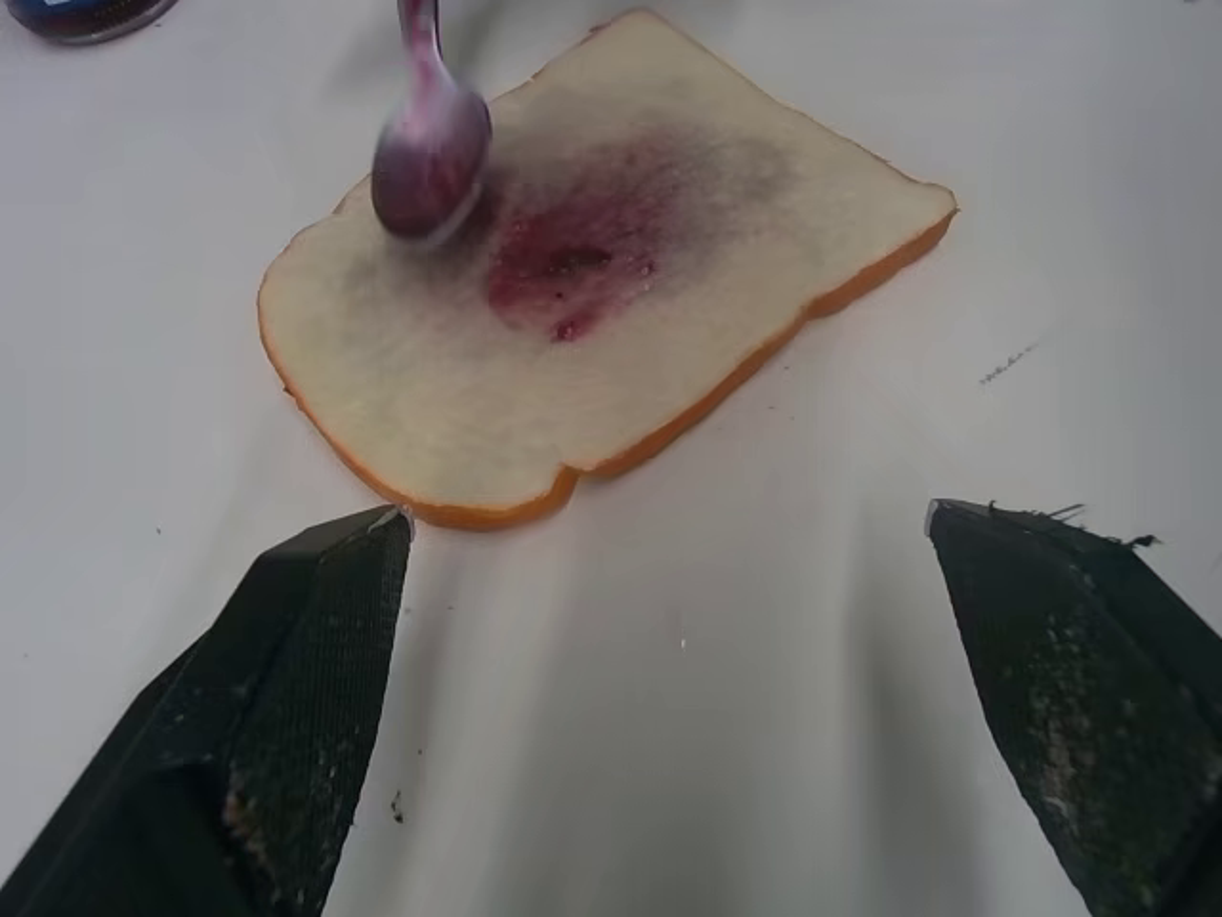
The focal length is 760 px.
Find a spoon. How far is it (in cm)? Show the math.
Position in the image: (426, 161)
Endpoints: (391, 115), (491, 130)
Apparent span = sqrt((491 - 391)^2 + (130 - 115)^2) = 101 px
Actual span ≈ 2.3 cm
Depth = focal length * actual span / apparent span = 760 * 2.3 / 101 = 17.3 cm
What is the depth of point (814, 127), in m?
0.176
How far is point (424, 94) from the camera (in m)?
0.172
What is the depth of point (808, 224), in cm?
15.9
